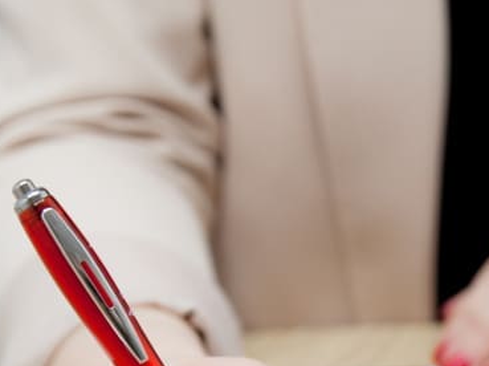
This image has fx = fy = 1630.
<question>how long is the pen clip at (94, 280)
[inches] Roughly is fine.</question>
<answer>2 in.</answer>
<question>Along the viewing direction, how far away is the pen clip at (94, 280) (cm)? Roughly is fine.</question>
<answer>40 cm.</answer>
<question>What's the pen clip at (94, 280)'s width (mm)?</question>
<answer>6 mm.</answer>
